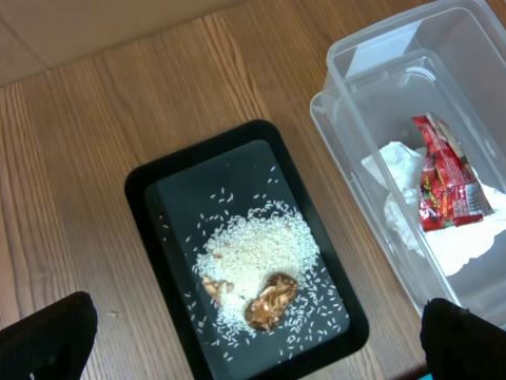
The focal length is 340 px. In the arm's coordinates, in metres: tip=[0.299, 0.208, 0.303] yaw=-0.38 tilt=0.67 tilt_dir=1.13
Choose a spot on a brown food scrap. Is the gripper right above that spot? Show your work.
Brown food scrap: at (267, 307)
Spot straight below the gripper: (247, 277)
Offset right in the picture ≈ 0.022 m
Offset up in the picture ≈ -0.032 m
Picture right, in the arm's axes = (cos(yaw), sin(yaw)) = (cos(-0.38), sin(-0.38)) = (0.929, -0.371)
Picture up, in the arm's axes = (-sin(yaw), cos(yaw)) = (0.371, 0.929)
Move = offset right * picture right + offset up * picture up = 0.022 * (0.929, -0.371) + (-0.032) * (0.371, 0.929) = (0.009, -0.038) m
Target = tip + move = (0.299, 0.208) + (0.009, -0.038) = (0.308, 0.170) m
Distance to move = sqrt(0.009^2 + (-0.038)^2) = 0.039 m
Lined up (within 0.02 m)? 0.039 >= 0.02, so no
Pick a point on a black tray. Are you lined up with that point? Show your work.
Black tray: at (234, 162)
Spot straight below the gripper: (247, 277)
Offset right in the picture ≈ -0.018 m
Offset up in the picture ≈ 0.138 m
Picture right, in the arm's axes = (cos(yaw), sin(yaw)) = (cos(-0.38), sin(-0.38)) = (0.929, -0.371)
Picture up, in the arm's axes = (-sin(yaw), cos(yaw)) = (0.371, 0.929)
Move = offset right * picture right + offset up * picture up = -0.018 * (0.929, -0.371) + 0.138 * (0.371, 0.929) = (0.034, 0.135) m
Target = tip + move = (0.299, 0.208) + (0.034, 0.135) = (0.333, 0.343) m
Distance to move = sqrt(0.034^2 + 0.135^2) = 0.139 m
Lined up (within 0.02 m)? 0.139 >= 0.02, so no
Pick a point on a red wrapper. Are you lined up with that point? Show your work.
Red wrapper: at (452, 202)
Spot straight below the gripper: (247, 277)
Offset right in the picture ≈ 0.215 m
Offset up in the picture ≈ 0.080 m
Picture right, in the arm's axes = (cos(yaw), sin(yaw)) = (cos(-0.38), sin(-0.38)) = (0.929, -0.371)
Picture up, in the arm's axes = (-sin(yaw), cos(yaw)) = (0.371, 0.929)
Move = offset right * picture right + offset up * picture up = 0.215 * (0.929, -0.371) + 0.080 * (0.371, 0.929) = (0.229, -0.005) m
Target = tip + move = (0.299, 0.208) + (0.229, -0.005) = (0.528, 0.203) m
Distance to move = sqrt(0.229^2 + (-0.005)^2) = 0.229 m
Lined up (within 0.02 m)? 0.229 >= 0.02, so no
